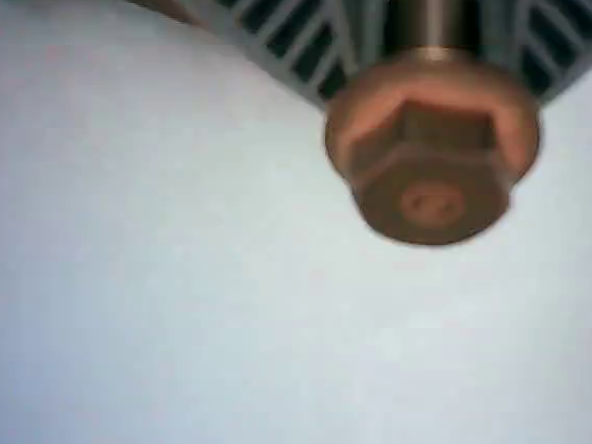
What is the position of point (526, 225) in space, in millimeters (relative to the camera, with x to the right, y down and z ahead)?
(93, 1, 188)

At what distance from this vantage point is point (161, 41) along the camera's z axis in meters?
0.173

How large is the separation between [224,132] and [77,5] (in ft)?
0.222

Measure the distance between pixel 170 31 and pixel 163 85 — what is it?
0.063 feet

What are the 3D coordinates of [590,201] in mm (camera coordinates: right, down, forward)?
(115, -8, 182)

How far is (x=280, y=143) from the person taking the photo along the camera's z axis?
0.607 ft

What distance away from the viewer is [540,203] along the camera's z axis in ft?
0.605

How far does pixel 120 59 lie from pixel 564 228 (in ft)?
0.601

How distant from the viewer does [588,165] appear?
177mm

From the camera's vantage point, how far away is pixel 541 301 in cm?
19.9

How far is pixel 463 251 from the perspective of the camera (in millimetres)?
195

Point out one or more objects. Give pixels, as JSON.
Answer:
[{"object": "copper bolt", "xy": [429, 155]}]

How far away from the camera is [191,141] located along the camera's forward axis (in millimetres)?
187

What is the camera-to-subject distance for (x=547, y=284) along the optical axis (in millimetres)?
196
